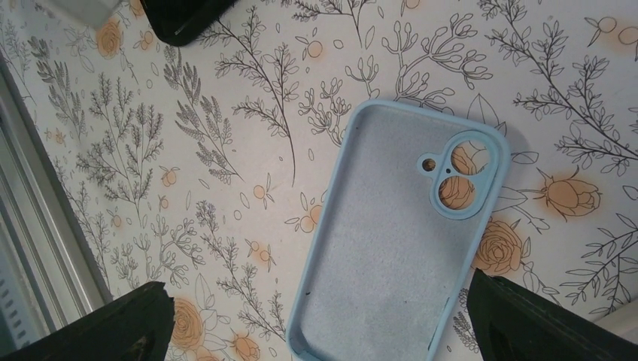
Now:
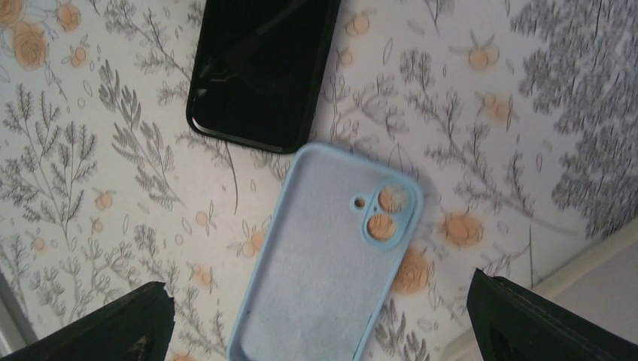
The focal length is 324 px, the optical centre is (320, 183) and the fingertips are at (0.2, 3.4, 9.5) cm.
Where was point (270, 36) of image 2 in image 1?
out of view
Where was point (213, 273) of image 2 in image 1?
[271, 250]
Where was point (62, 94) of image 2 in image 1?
[134, 77]
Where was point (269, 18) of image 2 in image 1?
out of view
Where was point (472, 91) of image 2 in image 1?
[581, 17]
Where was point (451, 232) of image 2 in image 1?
[553, 198]
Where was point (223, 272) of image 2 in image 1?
[281, 249]
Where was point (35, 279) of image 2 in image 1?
[115, 254]
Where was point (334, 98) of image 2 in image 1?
[399, 49]
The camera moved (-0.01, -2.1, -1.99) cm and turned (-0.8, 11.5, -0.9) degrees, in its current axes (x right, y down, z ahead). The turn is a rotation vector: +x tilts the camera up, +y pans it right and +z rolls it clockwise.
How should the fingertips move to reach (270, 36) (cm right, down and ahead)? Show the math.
Match in image 1: out of view, so can't triangulate
Depth by eye ≈ 18.3 cm
Right of the camera = (x - centre x) * depth / focal length = (270 - 320) * 18.3 / 324 = -2.8 cm
Down from the camera = (y - centre y) * depth / focal length = (36 - 183) * 18.3 / 324 = -8.3 cm
Offset = (right, down, depth) - fingertips = (-2.8, -8.3, 18.3) - (0.2, 3.4, 9.5) = (-3.0, -11.7, 8.8) cm
Is that point where the fingertips would close? no
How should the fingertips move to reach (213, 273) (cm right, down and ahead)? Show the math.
Match in image 1: (271, 250)
Lens distortion: small
With the camera's turn undone = (271, 250) rotated by (0.8, -11.5, 0.9) degrees = (201, 247)
Disparity in y = 247 - 273 = -26 px
Pixels from centre = 247 - 183 = 64 px
Depth = (focal length * move down - pixels from centre * move ahead) / disparity = (324 * (-2.1) - 64 * (-1.99)) / (-26) = (-680.4 - (-127.36)) / (-26) = -553.04 / (-26) = 21.3 cm
Right of the camera = (x - centre x) * depth / focal length = (213 - 320) * 21.3 / 324 = -7.0 cm
Down from the camera = (y - centre y) * depth / focal length = (273 - 183) * 21.3 / 324 = 5.9 cm
Offset = (right, down, depth) - fingertips = (-7.0, 5.9, 21.3) - (0.2, 3.4, 9.5) = (-7.2, 2.5, 11.8) cm
Is that point where the fingertips would close? no
